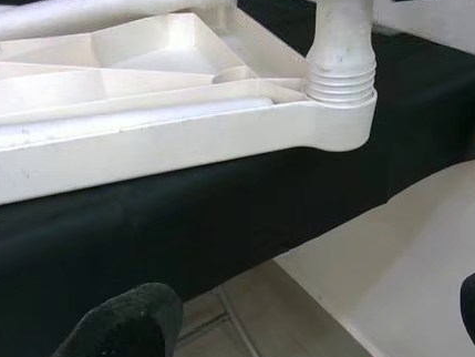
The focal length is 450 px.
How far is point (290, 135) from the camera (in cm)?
33.2
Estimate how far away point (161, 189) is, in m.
0.300
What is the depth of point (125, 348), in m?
0.071
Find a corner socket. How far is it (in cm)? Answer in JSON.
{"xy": [340, 77], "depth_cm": 31.3}
